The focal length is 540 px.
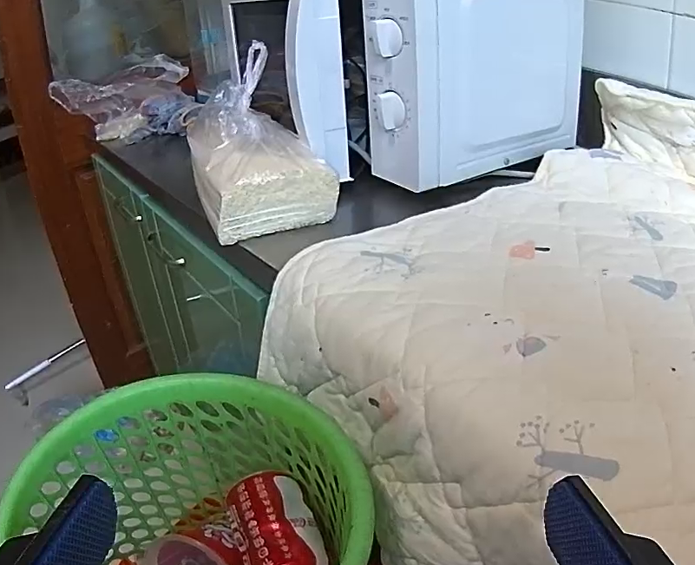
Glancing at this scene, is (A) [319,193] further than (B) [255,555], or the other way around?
(A) [319,193]

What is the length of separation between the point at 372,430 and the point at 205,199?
0.295m

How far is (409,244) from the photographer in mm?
454

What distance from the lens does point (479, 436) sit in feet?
0.927

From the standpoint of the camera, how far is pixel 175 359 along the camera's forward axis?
100.0cm

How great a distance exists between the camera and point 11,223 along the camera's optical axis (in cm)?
262.7

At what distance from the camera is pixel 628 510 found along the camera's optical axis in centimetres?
22.0

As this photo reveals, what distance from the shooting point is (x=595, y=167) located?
0.554m

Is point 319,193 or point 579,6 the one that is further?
point 579,6

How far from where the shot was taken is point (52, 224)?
1048 mm

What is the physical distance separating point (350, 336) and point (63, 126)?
92.2 cm

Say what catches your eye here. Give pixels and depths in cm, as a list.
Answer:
- white microwave [413,65]: 46.6 cm
- green perforated basket [153,404]: 41.8 cm
- red soda can [274,534]: 34.9 cm

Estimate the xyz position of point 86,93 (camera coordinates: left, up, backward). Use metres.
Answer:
(0.464, 0.350, -0.840)

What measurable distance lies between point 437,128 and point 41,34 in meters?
0.854

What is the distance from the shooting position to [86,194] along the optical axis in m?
1.066

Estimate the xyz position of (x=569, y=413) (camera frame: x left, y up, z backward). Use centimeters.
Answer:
(-12.6, -7.2, -27.7)

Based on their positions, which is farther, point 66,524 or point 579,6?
point 579,6

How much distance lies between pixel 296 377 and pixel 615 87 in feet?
1.648
